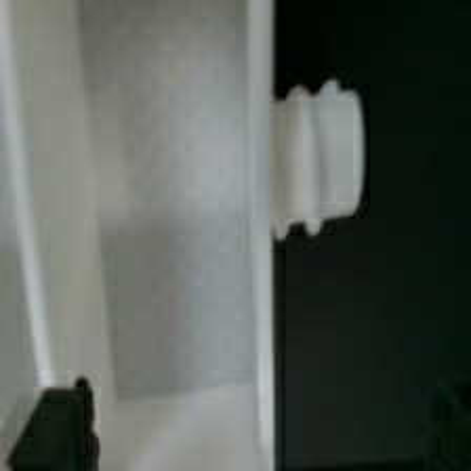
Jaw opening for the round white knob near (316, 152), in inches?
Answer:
I'd put it at 1.1in.
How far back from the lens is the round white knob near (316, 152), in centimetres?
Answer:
Roughly 9.3cm.
